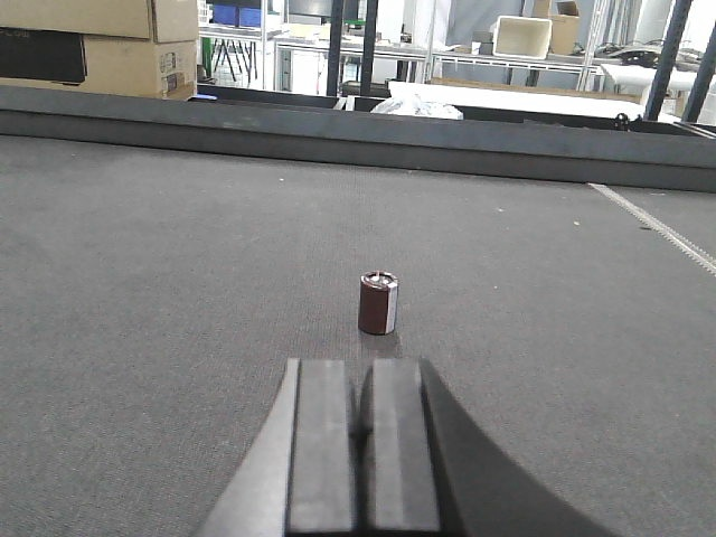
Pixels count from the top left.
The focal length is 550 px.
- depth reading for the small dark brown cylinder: 411 millimeters
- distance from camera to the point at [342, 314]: 452 millimeters
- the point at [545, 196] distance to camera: 803 millimeters
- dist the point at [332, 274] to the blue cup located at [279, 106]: No blue cup visible
